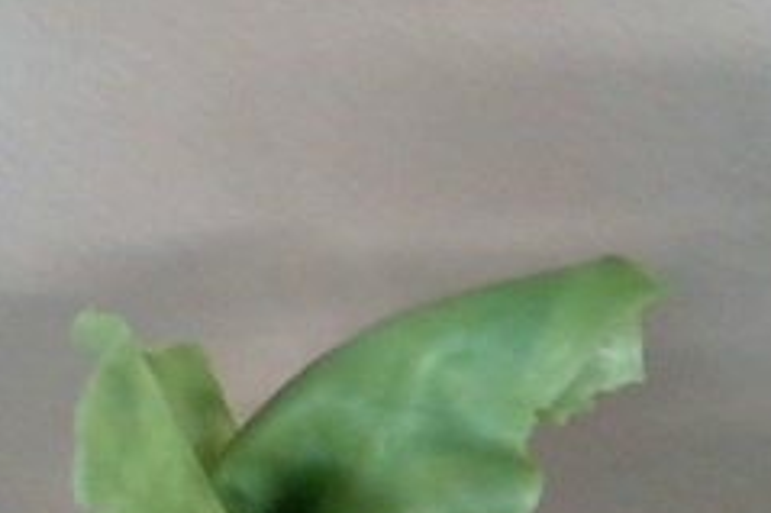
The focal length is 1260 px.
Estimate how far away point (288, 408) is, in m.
0.149
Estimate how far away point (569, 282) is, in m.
0.144
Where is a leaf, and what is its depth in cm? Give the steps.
Position in the image: (391, 469)
Endpoints: (376, 326), (538, 488)
Apparent size = √((538 − 376)² + (488 − 326)²) = 229 px
Physical size ≈ 2.7 cm
Distance from the camera = focal length × physical size / apparent size = 1260 × 2.7 / 229 = 14.9 cm
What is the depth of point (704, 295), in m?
0.242
